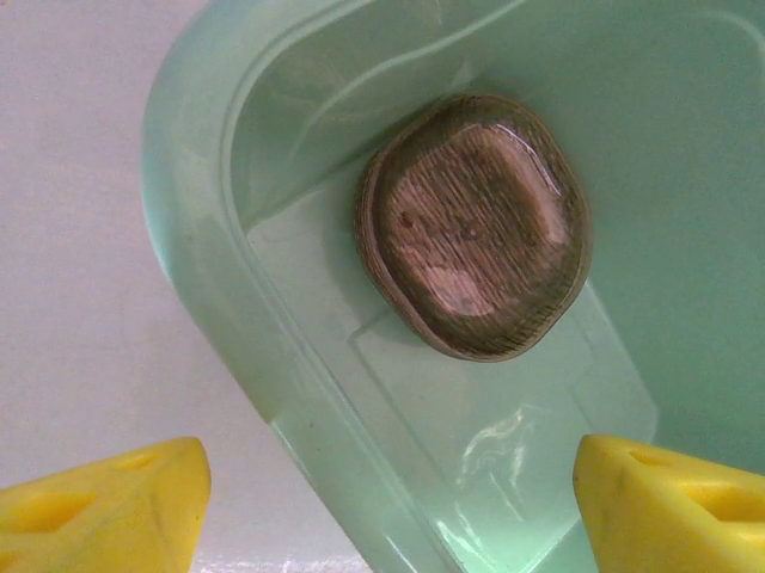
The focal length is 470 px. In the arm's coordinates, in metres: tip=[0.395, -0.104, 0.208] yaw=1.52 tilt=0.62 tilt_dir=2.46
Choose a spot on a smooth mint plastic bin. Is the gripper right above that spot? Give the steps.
Smooth mint plastic bin: pixel (436, 456)
Spot straight below the gripper: (391, 460)
Offset right in the image ≈ 0.111 m
Offset up in the image ≈ -0.068 m
Image right, in the arm's axes = (cos(yaw), sin(yaw)) = (cos(1.52), sin(1.52)) = (0.051, 0.999)
Image up, in the arm's axes = (-sin(yaw), cos(yaw)) = (-0.999, 0.051)
Move = offset right × image right + offset up × image up = 0.111 × (0.051, 0.999) + (-0.068) × (-0.999, 0.051) = (0.074, 0.107) m
New position = tip + move = (0.395, -0.104) + (0.074, 0.107) = (0.469, 0.003) m
Length of the move = √(0.074² + 0.107²) = 0.130 m
Lined up (within 0.02 m)? 0.130 ≥ 0.02, so no
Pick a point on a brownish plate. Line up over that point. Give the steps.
Brownish plate: pixel (473, 227)
Spot straight below the gripper: (391, 460)
Offset right in the image ≈ 0.115 m
Offset up in the image ≈ 0.076 m
Image right, in the arm's axes = (cos(yaw), sin(yaw)) = (cos(1.52), sin(1.52)) = (0.051, 0.999)
Image up, in the arm's axes = (-sin(yaw), cos(yaw)) = (-0.999, 0.051)
Move = offset right × image right + offset up × image up = 0.115 × (0.051, 0.999) + 0.076 × (-0.999, 0.051) = (-0.070, 0.119) m
New position = tip + move = (0.395, -0.104) + (-0.070, 0.119) = (0.325, 0.015) m
Length of the move = √((-0.070)² + 0.119²) = 0.138 m
Lined up to begin with (within 0.02 m)? 0.138 ≥ 0.02, so no
